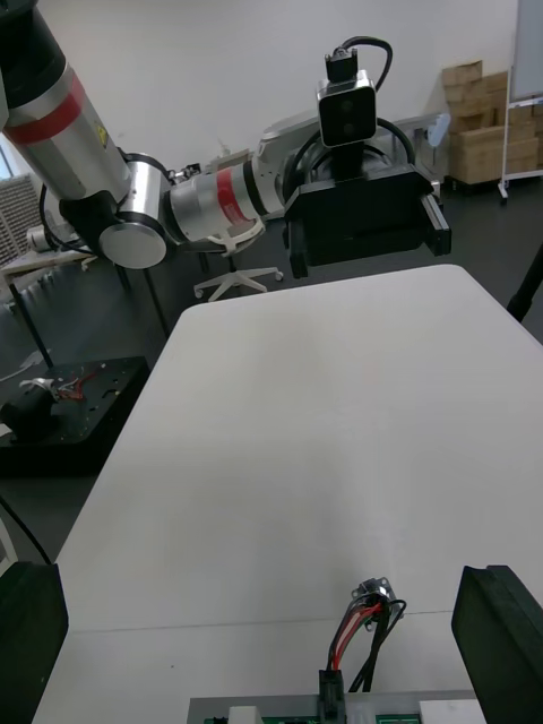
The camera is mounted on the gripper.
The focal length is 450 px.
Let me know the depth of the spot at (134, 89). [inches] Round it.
174 inches
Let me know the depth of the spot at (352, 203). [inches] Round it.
14 inches
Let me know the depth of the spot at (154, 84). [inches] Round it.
173 inches
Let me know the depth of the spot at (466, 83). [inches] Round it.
164 inches
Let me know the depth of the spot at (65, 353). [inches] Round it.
117 inches
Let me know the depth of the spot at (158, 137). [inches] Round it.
182 inches
